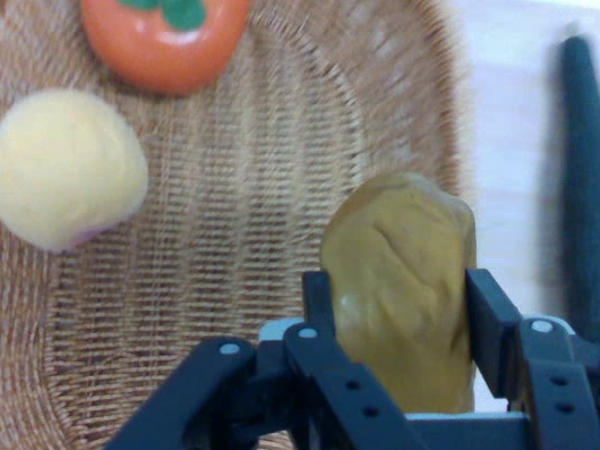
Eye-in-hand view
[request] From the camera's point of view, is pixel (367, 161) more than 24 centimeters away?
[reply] Yes.
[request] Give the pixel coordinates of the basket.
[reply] (206, 186)
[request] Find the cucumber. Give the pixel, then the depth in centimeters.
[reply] (594, 186), 35.3 centimeters
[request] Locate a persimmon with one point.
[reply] (165, 16)
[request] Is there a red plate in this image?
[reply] No.
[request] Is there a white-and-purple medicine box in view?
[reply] No.
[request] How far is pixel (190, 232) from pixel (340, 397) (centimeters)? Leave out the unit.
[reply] 26.9
